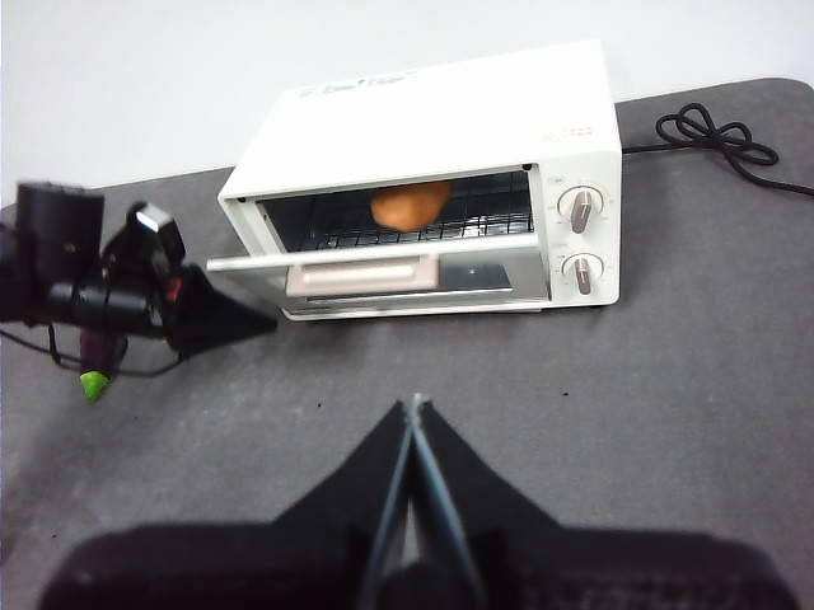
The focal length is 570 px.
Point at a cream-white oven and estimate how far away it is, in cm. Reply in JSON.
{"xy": [433, 115], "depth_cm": 54.5}
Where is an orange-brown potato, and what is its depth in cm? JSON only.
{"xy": [410, 205], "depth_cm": 53.1}
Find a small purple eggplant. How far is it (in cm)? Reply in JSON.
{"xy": [93, 383], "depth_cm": 65.6}
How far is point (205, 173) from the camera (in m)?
1.005
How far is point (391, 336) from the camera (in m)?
0.635
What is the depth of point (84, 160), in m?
1.015
